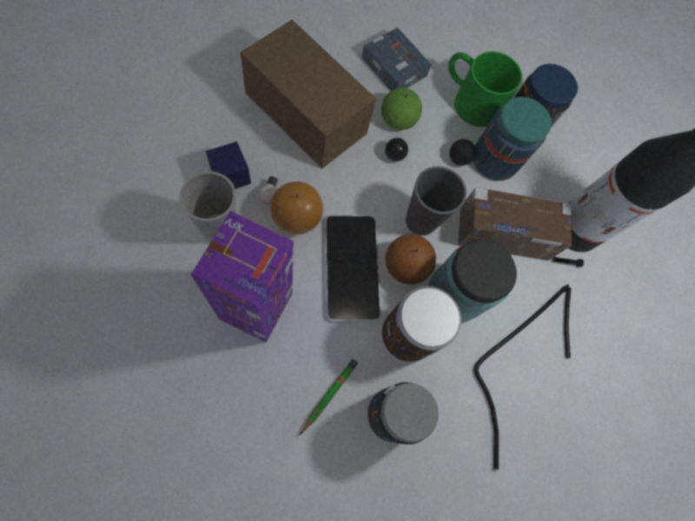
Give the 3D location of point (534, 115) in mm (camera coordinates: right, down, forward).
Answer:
(253, -196, 661)

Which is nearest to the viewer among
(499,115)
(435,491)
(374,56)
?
(435,491)

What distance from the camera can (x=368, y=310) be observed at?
653mm

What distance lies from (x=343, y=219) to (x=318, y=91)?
17.6cm

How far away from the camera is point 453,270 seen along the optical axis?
580 mm

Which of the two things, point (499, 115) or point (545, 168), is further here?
point (545, 168)

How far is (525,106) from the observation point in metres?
0.664

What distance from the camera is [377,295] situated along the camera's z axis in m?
0.661

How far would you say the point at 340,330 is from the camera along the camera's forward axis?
0.648 metres

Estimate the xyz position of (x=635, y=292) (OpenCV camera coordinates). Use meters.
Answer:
(0.420, 0.046, 0.715)

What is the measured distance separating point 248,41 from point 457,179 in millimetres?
416

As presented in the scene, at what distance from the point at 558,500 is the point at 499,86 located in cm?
59.9

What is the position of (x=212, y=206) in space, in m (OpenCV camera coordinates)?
(-0.181, -0.073, 0.657)

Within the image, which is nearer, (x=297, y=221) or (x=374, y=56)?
(x=297, y=221)

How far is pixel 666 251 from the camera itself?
2.439 ft

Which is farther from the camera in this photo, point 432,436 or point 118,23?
point 118,23

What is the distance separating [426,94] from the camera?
78.9 cm

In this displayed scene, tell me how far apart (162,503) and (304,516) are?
0.537 ft

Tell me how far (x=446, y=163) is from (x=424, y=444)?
40.6 centimetres

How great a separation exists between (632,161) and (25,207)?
765 mm

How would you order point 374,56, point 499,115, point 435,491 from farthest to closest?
point 374,56
point 499,115
point 435,491

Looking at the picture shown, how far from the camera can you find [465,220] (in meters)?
0.691

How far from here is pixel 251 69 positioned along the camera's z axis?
677 mm
